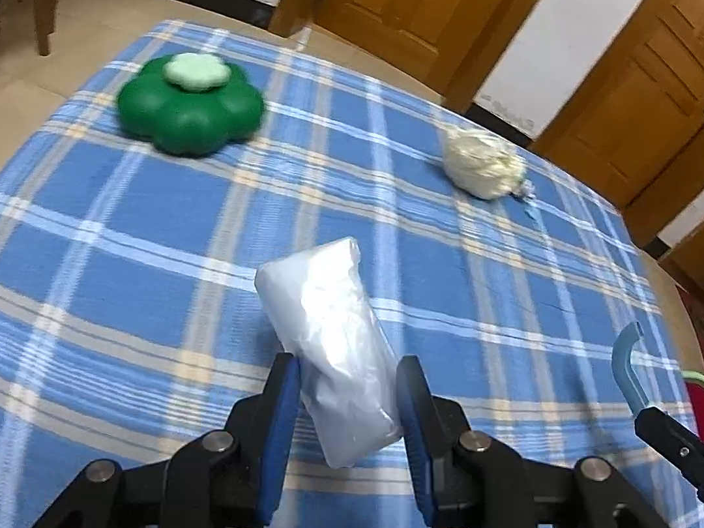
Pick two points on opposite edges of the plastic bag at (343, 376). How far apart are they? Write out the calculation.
True span ≈ 6.8 cm
Edges: (301, 252), (370, 453)
Span in pixels = √((370 - 301)² + (453 - 252)²) = 213 px
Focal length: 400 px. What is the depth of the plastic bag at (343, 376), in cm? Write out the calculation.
Distance = focal length · true span / span in pixels = 400 · 6.8 / 213 = 12.8 cm
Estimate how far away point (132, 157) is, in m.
0.194
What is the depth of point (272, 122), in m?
0.260
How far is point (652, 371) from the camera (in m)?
0.267
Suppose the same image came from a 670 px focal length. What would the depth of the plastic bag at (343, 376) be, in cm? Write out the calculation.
Distance = focal length · true span / span in pixels = 670 · 6.8 / 213 = 21.4 cm
